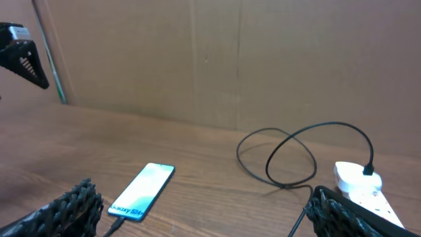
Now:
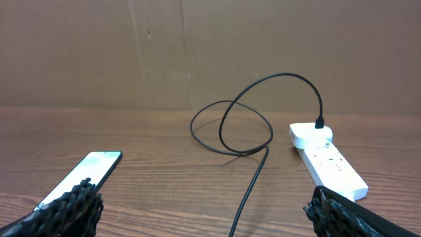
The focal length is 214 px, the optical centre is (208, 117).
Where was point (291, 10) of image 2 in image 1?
[348, 49]
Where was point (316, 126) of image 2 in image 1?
[365, 172]
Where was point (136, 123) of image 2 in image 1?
[186, 138]
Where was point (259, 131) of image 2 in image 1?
[302, 163]
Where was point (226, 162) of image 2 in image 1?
[268, 193]
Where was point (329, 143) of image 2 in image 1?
[377, 192]
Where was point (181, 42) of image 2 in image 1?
[235, 69]
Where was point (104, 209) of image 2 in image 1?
[159, 219]
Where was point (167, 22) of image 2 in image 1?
[224, 50]
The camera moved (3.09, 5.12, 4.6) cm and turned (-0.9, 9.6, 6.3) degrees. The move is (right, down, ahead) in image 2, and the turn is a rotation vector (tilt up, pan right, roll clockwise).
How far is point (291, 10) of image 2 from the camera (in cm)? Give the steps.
Same point in image 1: (348, 49)
Lens distortion: small
Without the rotation = (348, 49) rotated by (0.9, -9.6, -6.3) degrees = (295, 39)
Disparity in y = 39 - 10 = 29 px
Pixels from centre = 39 - 117 = -78 px
Depth = (focal length * move down - pixels from centre * move ahead) / disparity = (214 * 5.12 - (-78) * 4.6) / 29 = (1095.68 - (-358.8)) / 29 = 1454.48 / 29 = 50.2 cm
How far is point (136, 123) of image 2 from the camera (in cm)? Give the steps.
Same point in image 1: (186, 138)
Lens distortion: small
Without the rotation = (186, 138) rotated by (0.9, -9.6, -6.3) degrees = (151, 140)
Disparity in y = 140 - 123 = 17 px
Pixels from centre = 140 - 117 = 23 px
Depth = (focal length * move down - pixels from centre * move ahead) / disparity = (214 * 5.12 - 23 * 4.6) / 17 = (1095.68 - 105.8) / 17 = 989.88 / 17 = 58.2 cm
